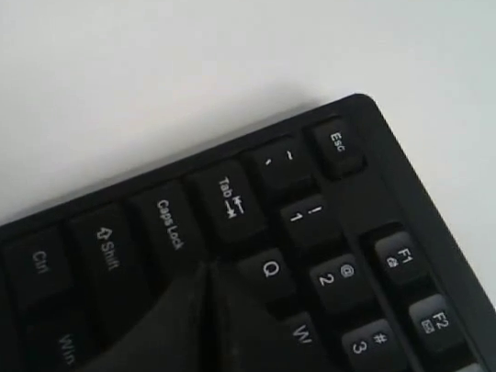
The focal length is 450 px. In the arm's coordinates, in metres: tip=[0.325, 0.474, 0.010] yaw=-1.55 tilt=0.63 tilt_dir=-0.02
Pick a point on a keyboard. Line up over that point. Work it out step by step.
Keyboard: at (313, 203)
Going straight down, the gripper lands at: (203, 317)
Gap right in the picture ~ 0.031 m
Gap up in the picture ~ 0.032 m
Picture right, in the arm's axes = (cos(yaw), sin(yaw)) = (cos(-1.55), sin(-1.55)) = (0.021, -1.000)
Picture up, in the arm's axes = (-sin(yaw), cos(yaw)) = (1.000, 0.021)
Move = gap right * picture right + gap up * picture up = 0.031 * (0.021, -1.000) + 0.032 * (1.000, 0.021) = (0.033, -0.030) m
Target = tip + move = (0.325, 0.474) + (0.033, -0.030) = (0.358, 0.444) m
Length of the move = sqrt(0.033**2 + (-0.030)**2) = 0.045 m
Lined up already (within 0.02 m)? 0.045 >= 0.02, so no
